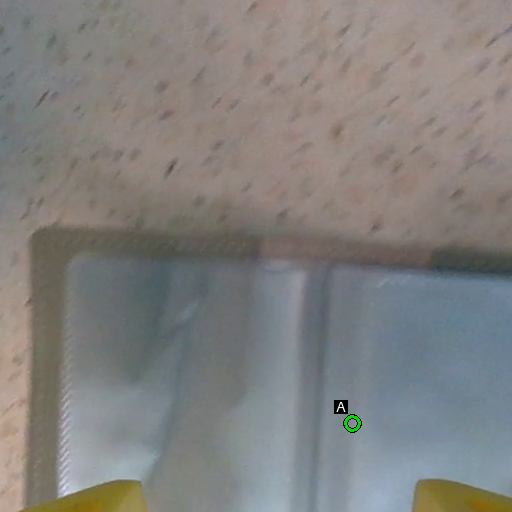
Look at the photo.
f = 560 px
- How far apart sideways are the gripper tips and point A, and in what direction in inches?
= 0.7 right
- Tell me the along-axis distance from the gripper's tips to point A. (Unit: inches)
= 1.6
